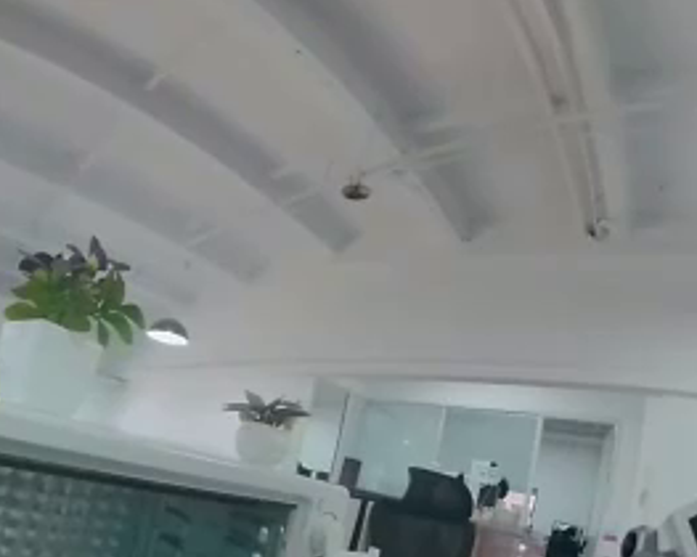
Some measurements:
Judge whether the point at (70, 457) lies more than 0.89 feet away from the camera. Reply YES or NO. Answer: NO
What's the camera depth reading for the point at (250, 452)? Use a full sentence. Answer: The distance from the camera to the point at (250, 452) comes out to 1.2 feet.
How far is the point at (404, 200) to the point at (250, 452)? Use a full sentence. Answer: The distance of the point at (404, 200) from the point at (250, 452) is about 12.6 feet.
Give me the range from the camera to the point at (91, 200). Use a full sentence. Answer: From where the picture was taken, the point at (91, 200) is about 12.3 feet away.
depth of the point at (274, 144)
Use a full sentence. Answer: The depth of the point at (274, 144) is 11.8 feet.
